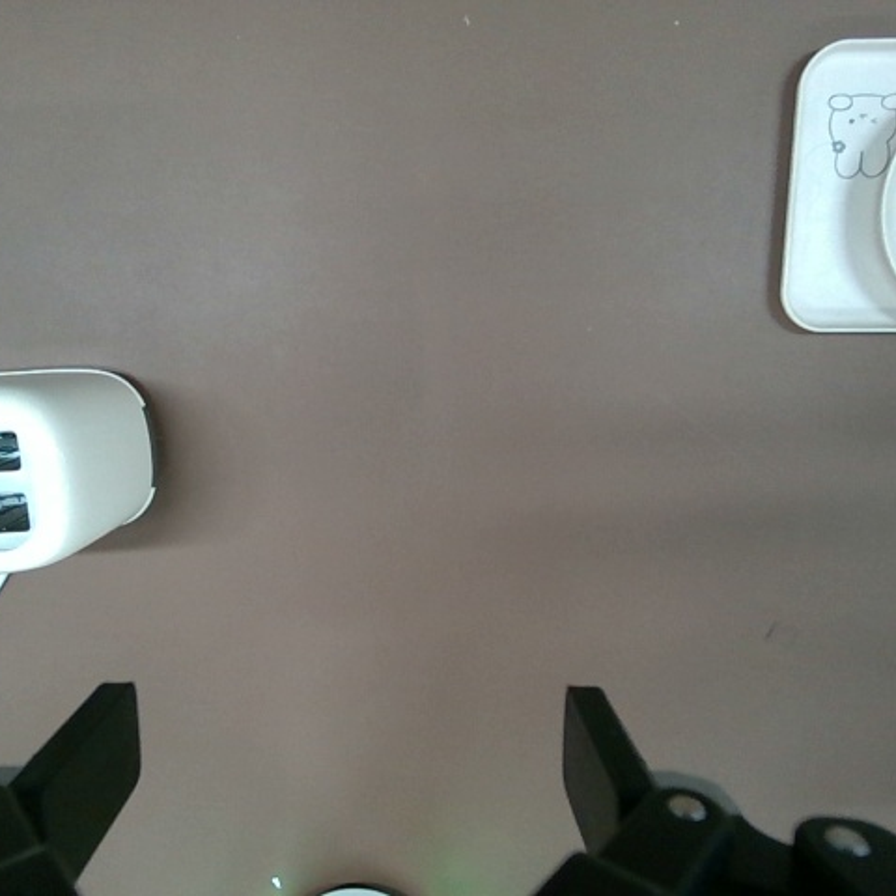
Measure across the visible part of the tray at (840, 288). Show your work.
Actual span: about 22.1 cm
Opposite edges: (871, 332), (894, 39)
Span in pixels = sqrt((894 - 871)^2 + (332 - 39)^2) = 294 px
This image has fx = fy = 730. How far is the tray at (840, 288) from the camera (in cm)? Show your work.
Depth = focal length * actual span / span in pixels = 730 * 22.1 / 294 = 54.9 cm
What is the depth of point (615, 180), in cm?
58.1
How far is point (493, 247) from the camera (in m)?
0.59
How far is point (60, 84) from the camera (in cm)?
58.2
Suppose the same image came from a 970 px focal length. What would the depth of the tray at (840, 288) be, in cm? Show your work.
Depth = focal length * actual span / span in pixels = 970 * 22.1 / 294 = 72.9 cm
